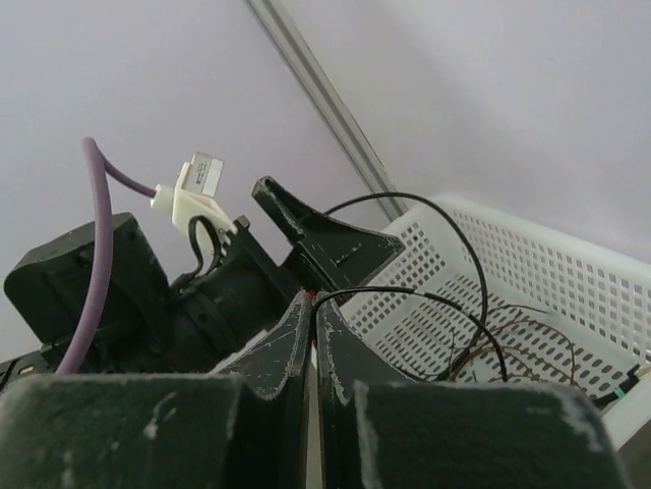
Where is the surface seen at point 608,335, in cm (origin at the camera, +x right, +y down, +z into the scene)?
(26.1, 8.1, 36.2)

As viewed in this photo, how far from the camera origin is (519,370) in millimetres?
403

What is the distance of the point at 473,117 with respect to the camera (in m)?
0.37

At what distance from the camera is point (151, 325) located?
230 mm

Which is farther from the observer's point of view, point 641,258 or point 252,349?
point 641,258

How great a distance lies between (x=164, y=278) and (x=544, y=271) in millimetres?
359

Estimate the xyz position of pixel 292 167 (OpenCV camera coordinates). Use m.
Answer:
(-0.048, -0.118, 0.588)

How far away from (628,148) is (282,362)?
0.30m

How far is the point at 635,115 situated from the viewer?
0.25 m

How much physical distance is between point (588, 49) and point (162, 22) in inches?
17.67

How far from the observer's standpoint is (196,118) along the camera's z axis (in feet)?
1.70

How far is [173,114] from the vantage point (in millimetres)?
505

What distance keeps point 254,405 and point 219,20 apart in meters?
0.56

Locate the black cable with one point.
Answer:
[448,218]

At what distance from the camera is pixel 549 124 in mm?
309

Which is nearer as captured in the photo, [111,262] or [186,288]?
[111,262]

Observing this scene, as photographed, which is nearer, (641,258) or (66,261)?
(66,261)

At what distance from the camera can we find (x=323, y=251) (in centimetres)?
26.3
